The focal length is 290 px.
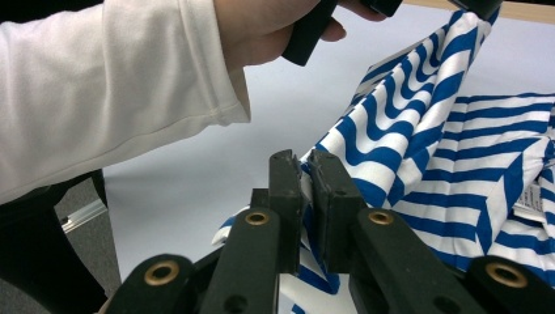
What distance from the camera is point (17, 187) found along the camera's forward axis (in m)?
0.200

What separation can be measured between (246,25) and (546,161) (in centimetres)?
21.0

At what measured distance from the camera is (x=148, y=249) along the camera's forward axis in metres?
0.224

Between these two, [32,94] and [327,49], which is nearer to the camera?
[32,94]

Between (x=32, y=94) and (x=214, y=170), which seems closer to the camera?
(x=32, y=94)

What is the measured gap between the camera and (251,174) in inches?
9.97

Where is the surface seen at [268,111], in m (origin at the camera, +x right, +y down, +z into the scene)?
(-0.009, -0.050, 0.316)

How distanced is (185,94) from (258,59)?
5.5 cm

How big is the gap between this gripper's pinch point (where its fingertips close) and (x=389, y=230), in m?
0.050

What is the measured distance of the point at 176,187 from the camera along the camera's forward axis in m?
0.266

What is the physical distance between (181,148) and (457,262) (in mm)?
263

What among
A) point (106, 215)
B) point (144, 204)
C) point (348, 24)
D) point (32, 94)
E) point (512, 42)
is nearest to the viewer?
point (32, 94)

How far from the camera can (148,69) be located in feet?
0.570

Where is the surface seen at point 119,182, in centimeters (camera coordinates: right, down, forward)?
(-16.3, 2.7, 29.3)

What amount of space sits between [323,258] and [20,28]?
0.230 m

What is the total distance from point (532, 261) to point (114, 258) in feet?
4.054

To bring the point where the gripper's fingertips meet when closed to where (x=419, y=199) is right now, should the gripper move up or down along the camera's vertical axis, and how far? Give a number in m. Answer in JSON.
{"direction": "down", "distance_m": 0.022}

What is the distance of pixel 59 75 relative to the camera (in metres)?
0.172

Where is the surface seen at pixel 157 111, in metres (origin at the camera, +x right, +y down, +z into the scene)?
(-0.079, -0.030, 0.188)

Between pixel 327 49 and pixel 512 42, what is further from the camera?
pixel 327 49

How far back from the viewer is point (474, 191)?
181mm

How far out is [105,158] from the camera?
20.3cm

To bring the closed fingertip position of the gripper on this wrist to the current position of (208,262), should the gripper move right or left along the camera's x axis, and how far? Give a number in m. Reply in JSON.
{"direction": "left", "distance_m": 0.025}

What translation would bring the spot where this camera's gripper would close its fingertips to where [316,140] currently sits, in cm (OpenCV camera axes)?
(2.7, -2.1, 15.2)

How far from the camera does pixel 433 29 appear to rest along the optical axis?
0.367m

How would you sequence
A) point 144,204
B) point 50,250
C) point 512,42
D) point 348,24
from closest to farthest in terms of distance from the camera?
point 144,204
point 512,42
point 50,250
point 348,24

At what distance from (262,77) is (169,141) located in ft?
0.661
